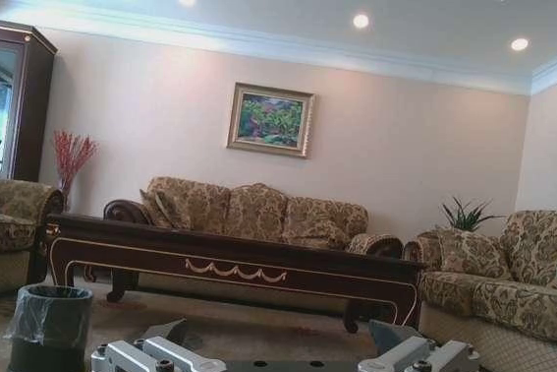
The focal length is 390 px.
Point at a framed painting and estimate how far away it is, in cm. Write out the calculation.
Position in the image: (270, 118)
Opposite edges: (232, 115), (310, 126)
Size in pixels = sqrt((310 - 232)^2 + (126 - 115)^2) = 79 px
Actual size ≈ 77.2 cm
Depth = focal length * actual size / size in pixels = 390 * 77.2 / 79 = 381.1 cm
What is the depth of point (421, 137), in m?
3.824
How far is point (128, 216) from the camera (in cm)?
281.4
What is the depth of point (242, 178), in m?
3.786
